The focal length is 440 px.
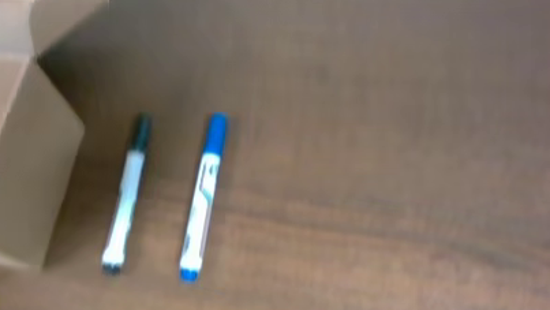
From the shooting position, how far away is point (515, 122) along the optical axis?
15.17 inches

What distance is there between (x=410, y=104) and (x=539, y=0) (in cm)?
16.4

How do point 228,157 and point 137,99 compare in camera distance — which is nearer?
point 228,157

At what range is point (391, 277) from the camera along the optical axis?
1.085 ft

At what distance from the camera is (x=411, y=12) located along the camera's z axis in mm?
436

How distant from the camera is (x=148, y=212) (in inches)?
13.88

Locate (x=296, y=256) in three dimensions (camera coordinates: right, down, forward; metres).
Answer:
(0.016, 0.077, 0.337)

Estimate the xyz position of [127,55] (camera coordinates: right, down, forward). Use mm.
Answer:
(-143, -97, 421)

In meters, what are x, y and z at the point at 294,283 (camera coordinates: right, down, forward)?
(0.013, 0.096, 0.329)

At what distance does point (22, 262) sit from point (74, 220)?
0.055 m

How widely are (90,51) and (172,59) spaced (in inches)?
3.36

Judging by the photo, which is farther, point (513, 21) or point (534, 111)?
point (513, 21)

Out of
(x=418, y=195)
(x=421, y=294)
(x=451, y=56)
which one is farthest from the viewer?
(x=451, y=56)

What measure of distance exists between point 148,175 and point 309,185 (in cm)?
13.5

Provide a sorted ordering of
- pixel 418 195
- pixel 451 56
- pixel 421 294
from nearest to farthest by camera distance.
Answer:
1. pixel 421 294
2. pixel 418 195
3. pixel 451 56

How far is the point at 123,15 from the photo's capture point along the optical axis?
1.450 ft

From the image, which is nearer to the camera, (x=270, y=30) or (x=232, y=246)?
(x=232, y=246)

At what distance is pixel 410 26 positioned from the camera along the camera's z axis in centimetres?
42.9

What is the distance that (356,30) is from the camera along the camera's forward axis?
0.428 meters

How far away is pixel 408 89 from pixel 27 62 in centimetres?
30.5

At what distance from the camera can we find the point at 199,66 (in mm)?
414

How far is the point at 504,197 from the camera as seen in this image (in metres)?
0.358

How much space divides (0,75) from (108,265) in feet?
0.549
